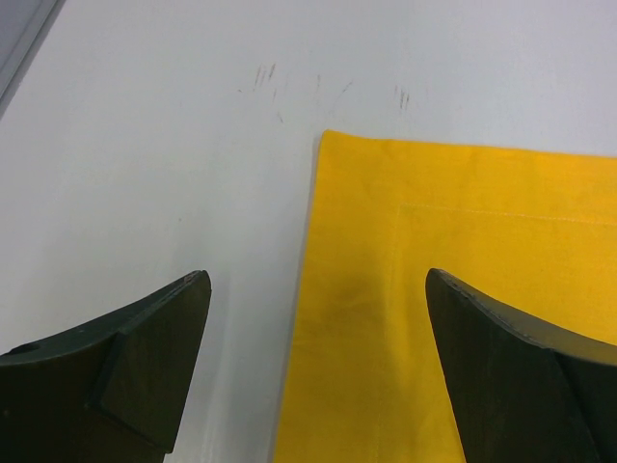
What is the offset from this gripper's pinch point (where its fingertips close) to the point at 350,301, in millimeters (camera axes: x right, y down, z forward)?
(17, 15, 39)

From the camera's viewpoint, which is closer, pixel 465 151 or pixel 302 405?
pixel 302 405

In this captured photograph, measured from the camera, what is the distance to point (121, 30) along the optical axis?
0.893 feet

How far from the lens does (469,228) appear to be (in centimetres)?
20.2

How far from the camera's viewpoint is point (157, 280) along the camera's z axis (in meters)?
0.195

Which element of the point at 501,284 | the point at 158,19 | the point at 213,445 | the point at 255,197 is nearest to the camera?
the point at 213,445

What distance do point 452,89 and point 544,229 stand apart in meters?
0.106

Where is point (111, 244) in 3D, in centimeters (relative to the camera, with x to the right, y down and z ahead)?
(-11.0, 0.7, 20.4)

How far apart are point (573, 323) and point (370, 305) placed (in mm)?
98

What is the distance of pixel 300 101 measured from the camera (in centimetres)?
24.1

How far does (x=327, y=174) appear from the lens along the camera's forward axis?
0.715 ft

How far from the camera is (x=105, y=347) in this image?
7.9cm

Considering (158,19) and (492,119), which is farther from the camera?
(158,19)

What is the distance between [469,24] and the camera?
266mm

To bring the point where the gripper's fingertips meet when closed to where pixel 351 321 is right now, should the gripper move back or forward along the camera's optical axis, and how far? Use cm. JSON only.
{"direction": "forward", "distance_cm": 3.5}

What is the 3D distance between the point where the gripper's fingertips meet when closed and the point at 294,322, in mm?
45

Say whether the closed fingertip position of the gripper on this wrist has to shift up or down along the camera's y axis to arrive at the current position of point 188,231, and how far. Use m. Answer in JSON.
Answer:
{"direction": "up", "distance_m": 0.020}

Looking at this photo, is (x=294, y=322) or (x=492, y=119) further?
(x=492, y=119)

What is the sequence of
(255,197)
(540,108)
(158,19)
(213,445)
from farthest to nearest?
(158,19), (540,108), (255,197), (213,445)

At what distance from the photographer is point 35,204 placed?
0.704 ft

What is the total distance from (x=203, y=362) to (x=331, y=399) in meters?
0.062

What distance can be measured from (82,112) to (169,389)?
0.209 meters

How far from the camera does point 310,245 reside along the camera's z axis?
201mm

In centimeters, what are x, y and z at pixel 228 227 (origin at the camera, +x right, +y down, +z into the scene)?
(-4.7, -0.3, 20.7)

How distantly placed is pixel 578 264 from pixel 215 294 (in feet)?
0.616

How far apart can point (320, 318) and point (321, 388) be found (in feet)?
0.104

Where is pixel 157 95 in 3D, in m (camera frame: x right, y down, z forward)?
(-0.102, -0.089, 0.246)
